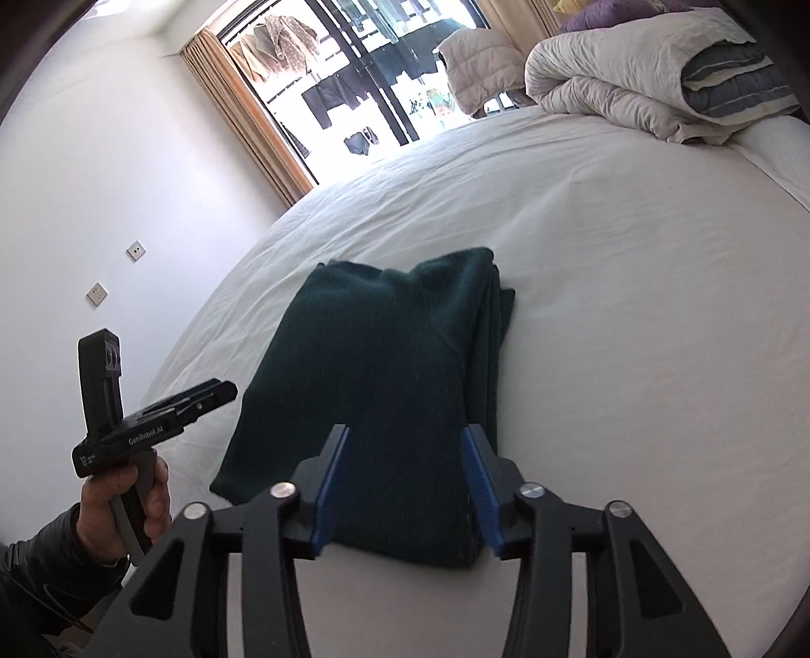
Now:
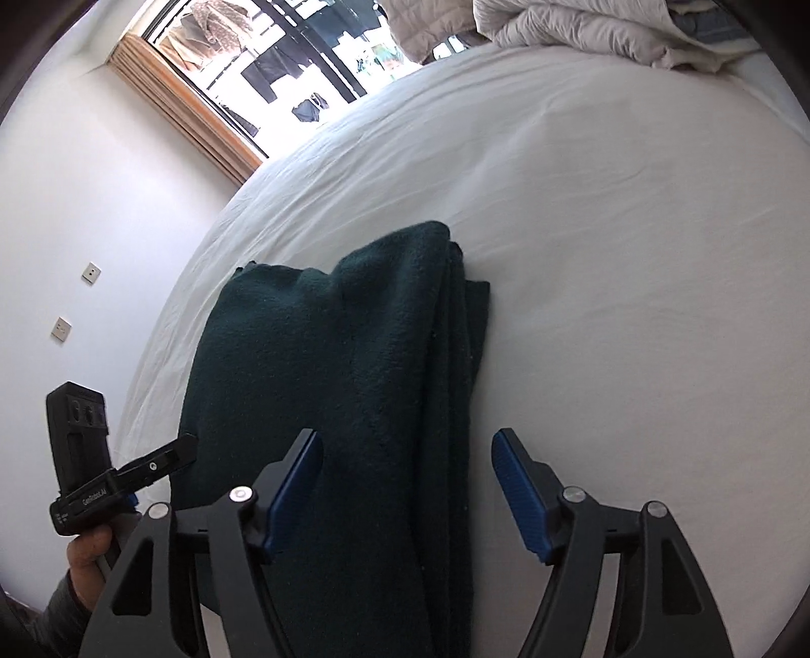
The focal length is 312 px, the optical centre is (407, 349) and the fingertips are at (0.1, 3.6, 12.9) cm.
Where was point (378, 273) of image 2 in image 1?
[446, 273]
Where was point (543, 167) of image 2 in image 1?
[563, 222]
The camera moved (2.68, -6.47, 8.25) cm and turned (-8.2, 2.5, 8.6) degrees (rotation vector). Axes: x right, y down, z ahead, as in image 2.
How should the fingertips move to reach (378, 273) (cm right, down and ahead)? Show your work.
Same point in image 1: (446, 273)
Lens distortion: small
Corrected for the turn = (446, 273) rotated by (8.2, -2.5, -8.6) degrees = (418, 220)
Disparity in y = 220 − 273 = -53 px
Pixels from centre = 220 − 349 = -129 px
Depth = (focal length × move down − pixels from centre × move ahead) ÷ disparity = (312 × (-6.47) − (-129) × 8.25) ÷ (-53) = (-2018.64 − (-1064.25)) ÷ (-53) = -954.39 ÷ (-53) = 18.0 cm
Right of the camera = (x − centre x) × depth ÷ focal length = (378 − 407) × 18.0 ÷ 312 = -1.7 cm
Down from the camera = (y − centre y) × depth ÷ focal length = (273 − 349) × 18.0 ÷ 312 = -4.4 cm
From the fingertips = (right, down, depth) − fingertips = (-1.7, -4.4, 18.0) − (0.1, 3.6, 12.9) = (-1.8, -8.0, 5.1) cm
Would closing now pinch that exact spot? no
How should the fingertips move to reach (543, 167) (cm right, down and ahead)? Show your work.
Same point in image 1: (563, 222)
Lens distortion: too large to triangulate
Depth ≈ 21.1 cm
Right of the camera ≈ 11.4 cm
Down from the camera ≈ -15.3 cm
From the fingertips = (right, down, depth) − fingertips = (11.4, -15.3, 21.1) − (0.1, 3.6, 12.9) = (11.3, -18.9, 8.2) cm
Would closing now pinch that exact spot? no
